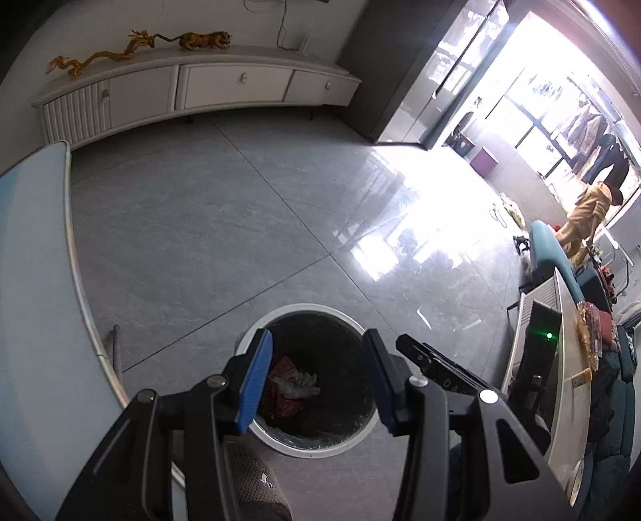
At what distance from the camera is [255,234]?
2.533 feet

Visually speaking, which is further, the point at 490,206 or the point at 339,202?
the point at 490,206

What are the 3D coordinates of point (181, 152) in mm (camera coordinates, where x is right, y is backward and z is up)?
(-581, -848, 504)

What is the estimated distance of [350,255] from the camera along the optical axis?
2.883 ft

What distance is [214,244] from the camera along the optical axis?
693mm

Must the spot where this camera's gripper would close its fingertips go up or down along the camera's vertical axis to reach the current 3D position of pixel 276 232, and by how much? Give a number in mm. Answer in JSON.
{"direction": "up", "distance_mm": 161}

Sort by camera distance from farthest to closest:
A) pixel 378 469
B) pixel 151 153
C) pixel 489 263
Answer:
pixel 489 263 > pixel 151 153 > pixel 378 469

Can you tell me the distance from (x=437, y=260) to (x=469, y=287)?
0.252 m

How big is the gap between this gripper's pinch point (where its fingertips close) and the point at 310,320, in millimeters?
294

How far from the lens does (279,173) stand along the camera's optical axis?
0.986 metres

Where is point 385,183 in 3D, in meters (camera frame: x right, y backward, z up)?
(0.385, -1.292, 0.488)

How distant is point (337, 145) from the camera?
1.340 metres

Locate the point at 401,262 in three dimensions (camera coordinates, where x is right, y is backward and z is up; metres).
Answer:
(0.347, -0.975, 0.031)

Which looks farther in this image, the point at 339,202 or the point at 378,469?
the point at 339,202

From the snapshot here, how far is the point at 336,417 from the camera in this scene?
1.263ft

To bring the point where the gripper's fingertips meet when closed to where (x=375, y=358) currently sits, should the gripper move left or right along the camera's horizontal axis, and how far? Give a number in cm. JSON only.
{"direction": "right", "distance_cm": 2.4}

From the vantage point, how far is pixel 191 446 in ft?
0.160

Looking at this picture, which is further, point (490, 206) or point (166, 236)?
point (490, 206)

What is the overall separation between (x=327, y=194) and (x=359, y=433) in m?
0.913

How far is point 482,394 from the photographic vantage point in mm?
66

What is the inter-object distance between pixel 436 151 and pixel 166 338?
288.9cm

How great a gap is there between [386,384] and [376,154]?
5.490 ft

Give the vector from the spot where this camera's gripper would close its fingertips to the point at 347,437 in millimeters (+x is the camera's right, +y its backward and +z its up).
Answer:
(47, -182, -222)

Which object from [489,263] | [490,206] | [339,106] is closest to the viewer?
[489,263]

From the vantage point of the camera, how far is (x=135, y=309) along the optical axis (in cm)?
49.9

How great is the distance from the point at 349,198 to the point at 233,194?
20.15 inches

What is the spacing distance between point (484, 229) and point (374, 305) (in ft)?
5.026
